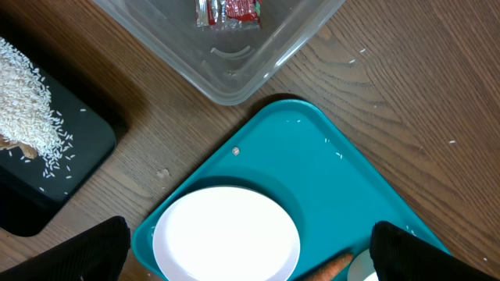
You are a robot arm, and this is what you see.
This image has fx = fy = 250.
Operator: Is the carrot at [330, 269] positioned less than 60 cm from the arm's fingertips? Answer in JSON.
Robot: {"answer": true}
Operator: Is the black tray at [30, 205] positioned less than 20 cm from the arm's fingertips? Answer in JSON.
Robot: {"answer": false}
